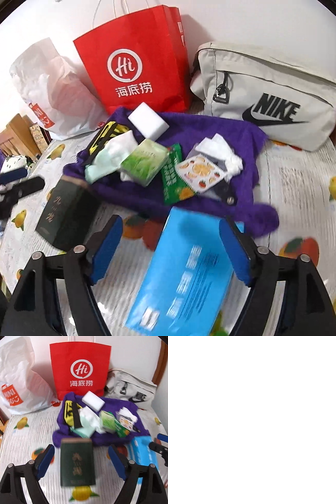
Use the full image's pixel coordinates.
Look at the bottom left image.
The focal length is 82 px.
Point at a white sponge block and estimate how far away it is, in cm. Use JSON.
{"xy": [93, 400], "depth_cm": 31.3}
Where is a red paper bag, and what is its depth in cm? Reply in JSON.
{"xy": [80, 367], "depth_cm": 25.7}
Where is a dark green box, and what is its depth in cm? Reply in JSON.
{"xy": [77, 463], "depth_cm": 16.5}
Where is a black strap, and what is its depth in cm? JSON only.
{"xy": [76, 416], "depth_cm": 26.5}
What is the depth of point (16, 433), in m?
0.26
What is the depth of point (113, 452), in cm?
9.2
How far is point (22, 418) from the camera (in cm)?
30.2
